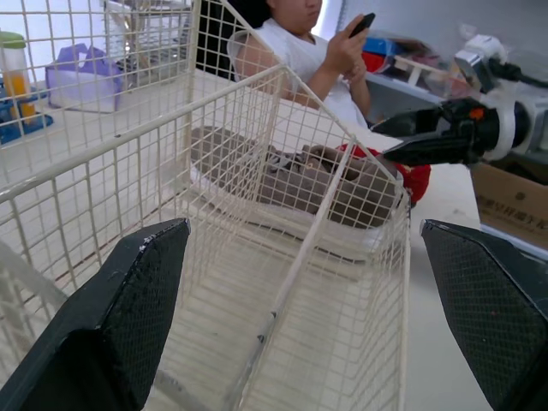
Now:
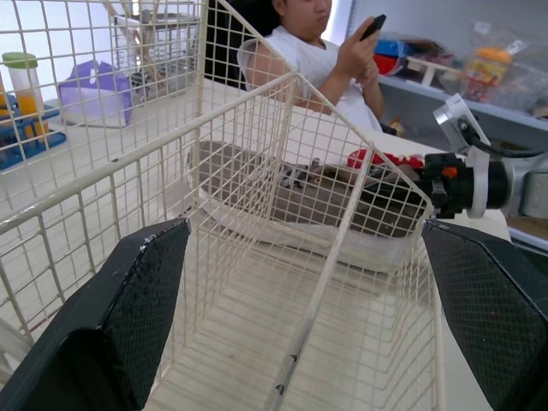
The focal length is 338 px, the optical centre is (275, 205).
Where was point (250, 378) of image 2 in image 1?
[232, 352]
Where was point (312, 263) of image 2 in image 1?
[293, 248]
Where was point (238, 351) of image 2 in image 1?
[222, 327]
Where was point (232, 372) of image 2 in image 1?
[215, 347]
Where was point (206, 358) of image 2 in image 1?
[191, 333]
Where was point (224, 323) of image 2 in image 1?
[209, 301]
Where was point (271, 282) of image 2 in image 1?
[254, 266]
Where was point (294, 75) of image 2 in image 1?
[283, 68]
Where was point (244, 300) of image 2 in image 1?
[228, 281]
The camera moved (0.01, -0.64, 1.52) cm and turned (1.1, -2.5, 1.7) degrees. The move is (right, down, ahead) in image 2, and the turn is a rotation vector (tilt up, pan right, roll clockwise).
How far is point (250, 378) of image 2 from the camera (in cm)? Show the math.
In image 1: (232, 352)
Lens distortion: small
With the camera's turn undone = (232, 352) rotated by (-1.1, 2.5, -1.7) degrees = (251, 360)
Shift in y = 360 - 378 = -18 px
Pixels from centre = 360 - 205 = 155 px
Depth = (focal length * move down - pixels from centre * move ahead) / shift = (338 * (-0.64) - 155 * 1.52) / (-18) = (-216.32 - 235.6) / (-18) = -451.92 / (-18) = 25.1 cm
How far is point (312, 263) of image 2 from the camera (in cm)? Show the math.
In image 1: (293, 248)
Lens distortion: small
With the camera's turn undone = (293, 248) rotated by (-1.1, 2.5, -1.7) degrees = (309, 254)
Shift in y = 254 - 263 = -9 px, too small to triangulate
Depth by eye: about 35.0 cm
